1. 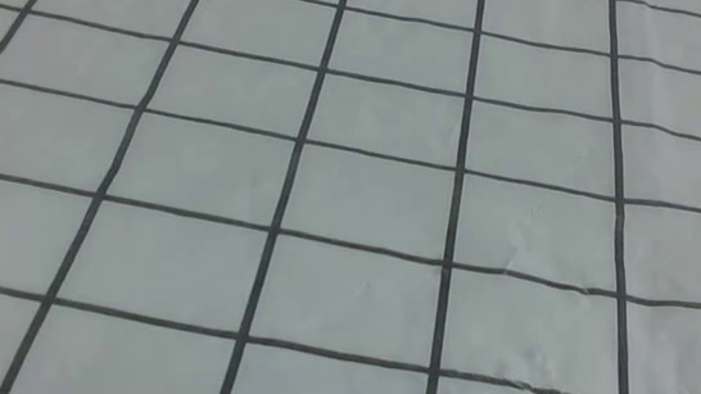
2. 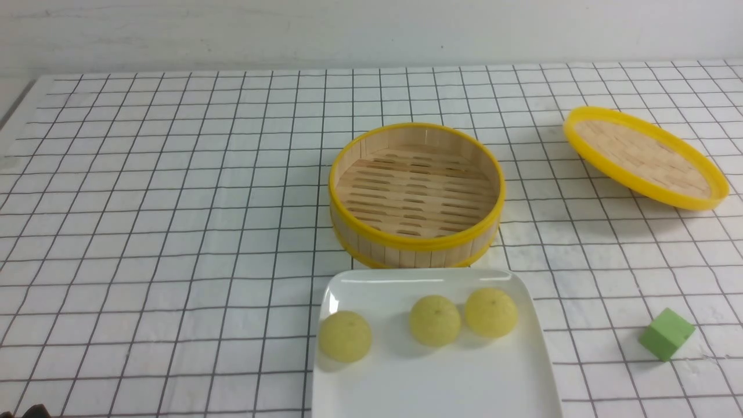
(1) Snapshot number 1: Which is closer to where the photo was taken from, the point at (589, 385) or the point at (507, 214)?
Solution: The point at (589, 385).
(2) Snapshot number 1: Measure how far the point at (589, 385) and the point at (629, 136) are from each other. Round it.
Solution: 11 cm.
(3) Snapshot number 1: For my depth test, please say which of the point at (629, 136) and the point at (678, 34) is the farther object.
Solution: The point at (678, 34).
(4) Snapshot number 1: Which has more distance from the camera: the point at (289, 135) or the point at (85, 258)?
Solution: The point at (289, 135).
